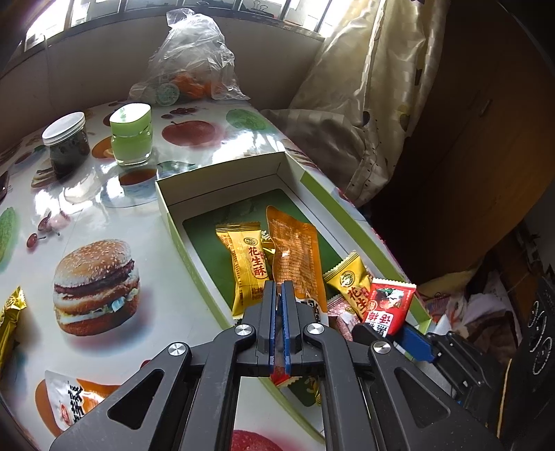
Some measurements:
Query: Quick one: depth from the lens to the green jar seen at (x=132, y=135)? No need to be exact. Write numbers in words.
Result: Seven inches.
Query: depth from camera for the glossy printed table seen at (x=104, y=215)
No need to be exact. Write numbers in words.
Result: Six inches.
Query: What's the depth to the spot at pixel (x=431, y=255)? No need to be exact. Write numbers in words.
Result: Twenty-nine inches.
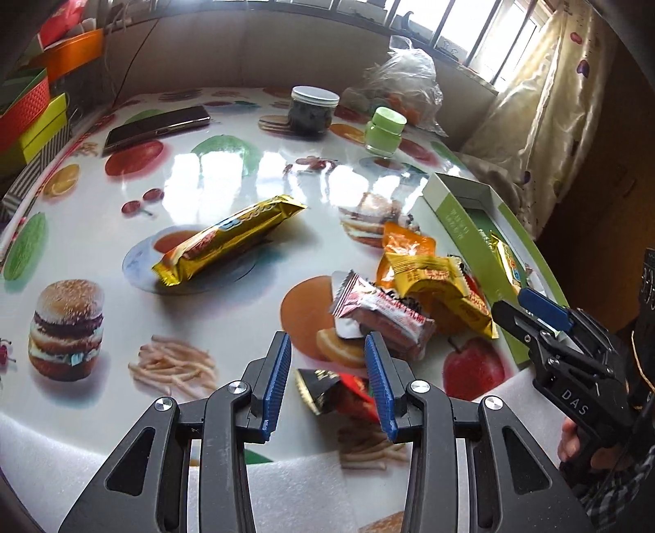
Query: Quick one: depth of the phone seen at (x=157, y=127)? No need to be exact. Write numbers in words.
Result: Ten inches.
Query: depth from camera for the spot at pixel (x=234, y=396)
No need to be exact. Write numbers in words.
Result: Three inches.
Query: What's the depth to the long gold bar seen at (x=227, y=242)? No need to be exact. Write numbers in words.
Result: Seven inches.
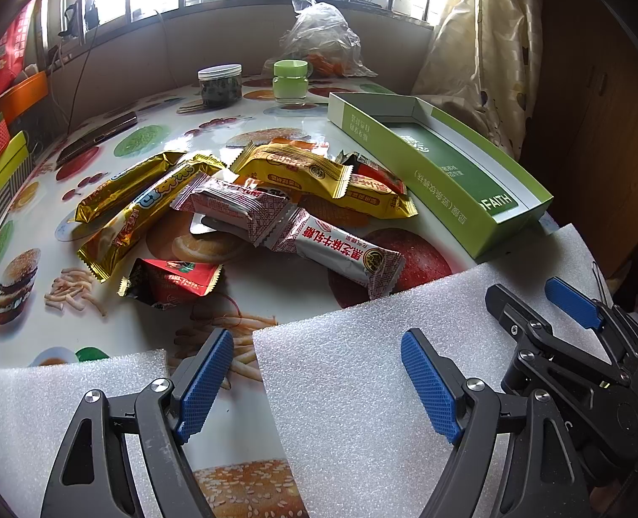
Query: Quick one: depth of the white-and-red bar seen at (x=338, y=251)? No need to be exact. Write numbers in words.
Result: Five inches.
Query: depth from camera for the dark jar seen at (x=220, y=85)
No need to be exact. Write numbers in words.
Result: Twelve inches.
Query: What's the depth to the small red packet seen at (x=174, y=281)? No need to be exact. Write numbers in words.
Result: Four inches.
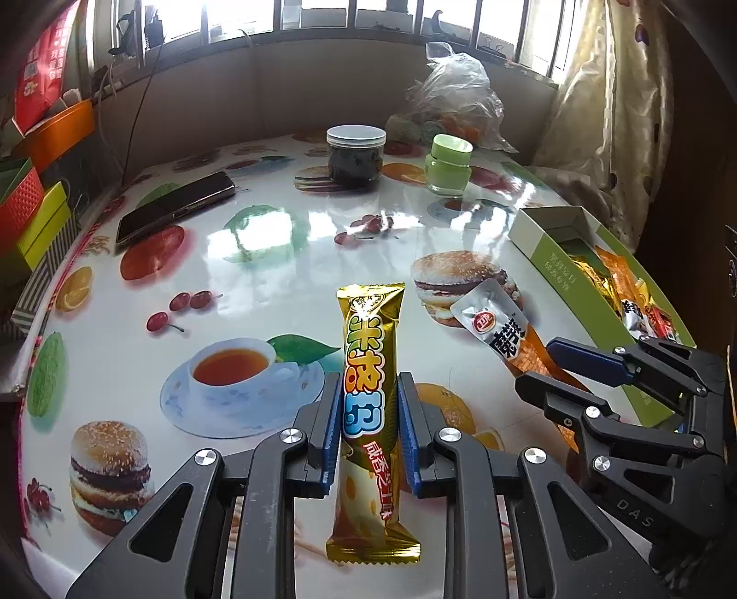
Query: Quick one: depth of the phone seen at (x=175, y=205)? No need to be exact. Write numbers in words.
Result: Ten inches.
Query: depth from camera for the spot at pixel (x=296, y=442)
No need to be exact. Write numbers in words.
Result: Three inches.
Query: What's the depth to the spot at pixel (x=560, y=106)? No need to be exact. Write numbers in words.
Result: Nineteen inches.
